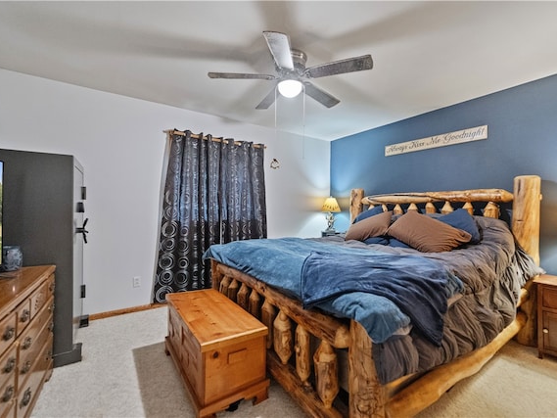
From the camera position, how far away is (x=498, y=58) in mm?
2112

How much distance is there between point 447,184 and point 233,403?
3.14 metres

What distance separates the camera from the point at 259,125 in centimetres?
394

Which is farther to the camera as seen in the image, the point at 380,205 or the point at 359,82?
the point at 380,205

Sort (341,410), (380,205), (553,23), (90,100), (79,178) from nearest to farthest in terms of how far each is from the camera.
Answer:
(341,410), (553,23), (79,178), (90,100), (380,205)

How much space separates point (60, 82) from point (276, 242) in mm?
2676

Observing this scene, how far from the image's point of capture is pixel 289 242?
2469mm

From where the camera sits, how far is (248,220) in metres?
3.70

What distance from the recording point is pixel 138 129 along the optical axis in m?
3.07

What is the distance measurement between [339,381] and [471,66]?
105 inches

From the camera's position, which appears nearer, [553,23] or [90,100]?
[553,23]

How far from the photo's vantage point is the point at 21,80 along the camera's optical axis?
2.50m

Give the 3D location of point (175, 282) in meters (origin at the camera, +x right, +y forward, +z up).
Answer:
(-1.22, 3.14, -0.87)

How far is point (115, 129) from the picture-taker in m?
2.93

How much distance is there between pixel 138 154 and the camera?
3.07m

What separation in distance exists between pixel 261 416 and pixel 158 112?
10.5ft

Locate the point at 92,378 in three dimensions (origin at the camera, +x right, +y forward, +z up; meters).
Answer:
(-1.26, 1.80, -1.15)

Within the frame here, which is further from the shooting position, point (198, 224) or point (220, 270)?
point (198, 224)

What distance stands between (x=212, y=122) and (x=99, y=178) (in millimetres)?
1507

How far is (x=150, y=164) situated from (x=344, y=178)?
2.99m

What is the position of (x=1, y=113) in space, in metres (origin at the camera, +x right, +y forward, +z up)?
(-2.52, 2.44, 0.88)

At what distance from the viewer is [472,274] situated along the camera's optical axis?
1.58 m

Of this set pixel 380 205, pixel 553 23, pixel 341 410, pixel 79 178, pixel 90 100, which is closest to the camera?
pixel 341 410
